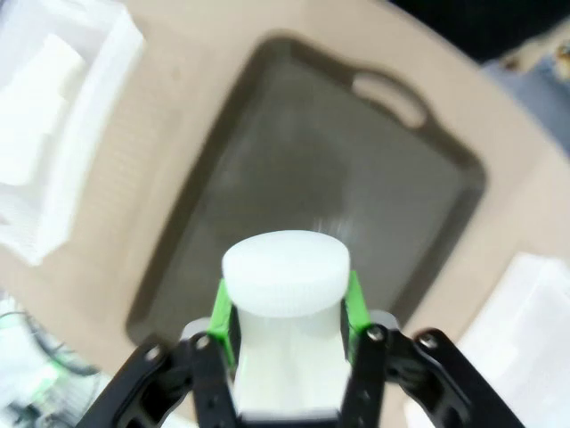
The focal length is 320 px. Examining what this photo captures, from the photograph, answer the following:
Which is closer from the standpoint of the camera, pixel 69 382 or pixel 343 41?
pixel 343 41

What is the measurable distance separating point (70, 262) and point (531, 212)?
617mm

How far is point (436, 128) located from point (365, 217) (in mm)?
128

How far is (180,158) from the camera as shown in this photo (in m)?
0.333

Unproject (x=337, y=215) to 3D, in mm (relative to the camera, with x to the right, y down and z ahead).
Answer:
(55, -8, 345)

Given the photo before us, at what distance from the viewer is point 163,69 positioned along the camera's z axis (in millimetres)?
312

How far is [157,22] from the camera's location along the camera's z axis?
30.0cm

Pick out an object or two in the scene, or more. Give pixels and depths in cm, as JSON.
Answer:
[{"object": "tray", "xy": [356, 179], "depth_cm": 33.7}, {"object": "flask", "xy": [285, 272], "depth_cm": 12.2}]

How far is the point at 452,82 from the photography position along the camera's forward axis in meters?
0.314

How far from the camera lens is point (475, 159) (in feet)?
1.087

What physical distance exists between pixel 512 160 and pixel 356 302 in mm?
347

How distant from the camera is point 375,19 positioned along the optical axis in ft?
0.986

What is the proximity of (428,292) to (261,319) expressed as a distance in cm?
30.8

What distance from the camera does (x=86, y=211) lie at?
13.61 inches

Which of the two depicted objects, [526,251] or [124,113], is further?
[526,251]

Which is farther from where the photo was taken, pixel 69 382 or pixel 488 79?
pixel 69 382

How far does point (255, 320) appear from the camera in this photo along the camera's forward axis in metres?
0.123

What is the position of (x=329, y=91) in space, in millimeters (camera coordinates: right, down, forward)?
(46, -137, 317)
